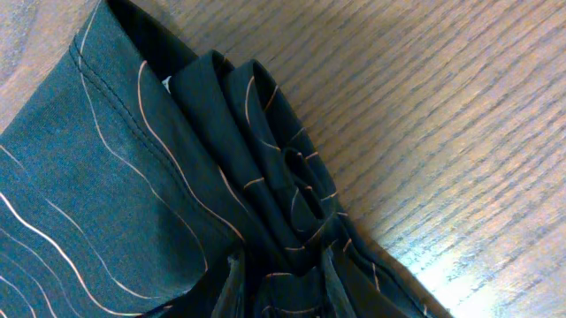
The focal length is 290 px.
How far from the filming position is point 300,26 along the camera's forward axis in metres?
0.092

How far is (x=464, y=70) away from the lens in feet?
0.290

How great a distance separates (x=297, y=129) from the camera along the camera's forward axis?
9.4 centimetres

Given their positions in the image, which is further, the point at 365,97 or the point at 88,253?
the point at 88,253

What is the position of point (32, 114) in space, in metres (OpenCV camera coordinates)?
(-0.094, -0.016, 0.107)

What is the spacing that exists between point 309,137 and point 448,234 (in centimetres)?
5.6

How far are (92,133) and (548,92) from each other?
15.3 centimetres

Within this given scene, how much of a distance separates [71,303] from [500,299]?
0.536 ft

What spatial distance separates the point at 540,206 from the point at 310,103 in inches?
3.14

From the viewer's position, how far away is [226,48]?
0.310 feet

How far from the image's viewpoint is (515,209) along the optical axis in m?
0.091

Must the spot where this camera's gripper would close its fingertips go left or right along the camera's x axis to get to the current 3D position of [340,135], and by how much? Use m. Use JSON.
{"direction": "right", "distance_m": 0.020}

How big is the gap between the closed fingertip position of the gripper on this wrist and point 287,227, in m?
0.012

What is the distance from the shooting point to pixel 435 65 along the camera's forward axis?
0.292 ft

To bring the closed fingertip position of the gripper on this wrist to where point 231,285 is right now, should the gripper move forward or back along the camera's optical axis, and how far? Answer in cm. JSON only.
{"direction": "back", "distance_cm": 2.6}

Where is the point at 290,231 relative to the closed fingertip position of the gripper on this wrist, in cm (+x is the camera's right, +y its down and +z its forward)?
(0.4, -1.0, 0.3)

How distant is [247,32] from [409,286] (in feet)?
0.331

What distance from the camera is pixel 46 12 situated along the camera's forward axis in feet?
0.332

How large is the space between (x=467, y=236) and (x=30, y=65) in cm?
16.4

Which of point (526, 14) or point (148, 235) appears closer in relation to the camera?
point (526, 14)

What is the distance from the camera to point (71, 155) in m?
0.108

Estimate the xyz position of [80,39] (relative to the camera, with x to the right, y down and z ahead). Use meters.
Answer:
(-0.071, -0.042, 0.101)

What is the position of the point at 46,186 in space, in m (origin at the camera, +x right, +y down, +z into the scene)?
(-0.092, 0.011, 0.111)

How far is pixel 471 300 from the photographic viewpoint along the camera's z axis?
95 mm

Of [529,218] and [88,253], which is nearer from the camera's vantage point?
[529,218]
